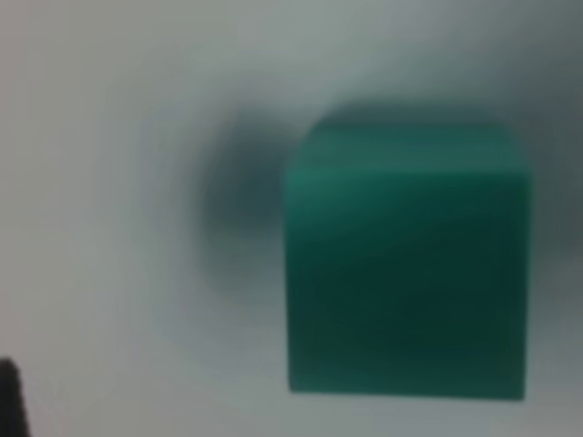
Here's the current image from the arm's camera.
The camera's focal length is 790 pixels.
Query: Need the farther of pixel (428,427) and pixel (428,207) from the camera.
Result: Pixel (428,427).
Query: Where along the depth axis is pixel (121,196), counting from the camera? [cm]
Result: 18.2 cm.
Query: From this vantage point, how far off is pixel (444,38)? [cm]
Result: 16.0 cm.
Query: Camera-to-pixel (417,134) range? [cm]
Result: 15.8 cm.
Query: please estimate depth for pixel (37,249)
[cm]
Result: 18.9 cm.
